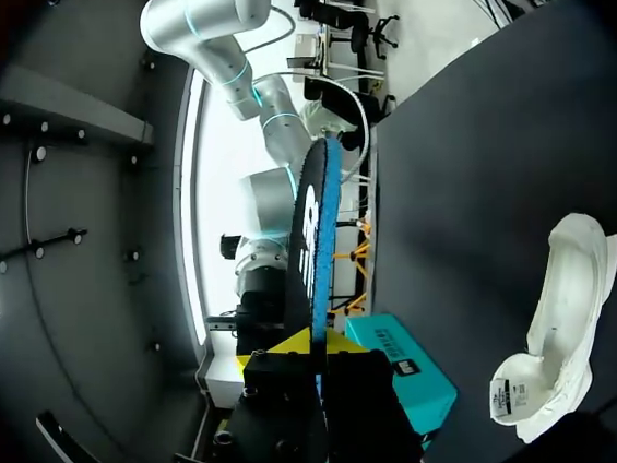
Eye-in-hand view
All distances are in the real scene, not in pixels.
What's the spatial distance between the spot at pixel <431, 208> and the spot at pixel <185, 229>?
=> 3.00 metres
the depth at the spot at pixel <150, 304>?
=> 2.77 metres
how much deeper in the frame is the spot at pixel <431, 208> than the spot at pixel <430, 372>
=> 0.11 metres
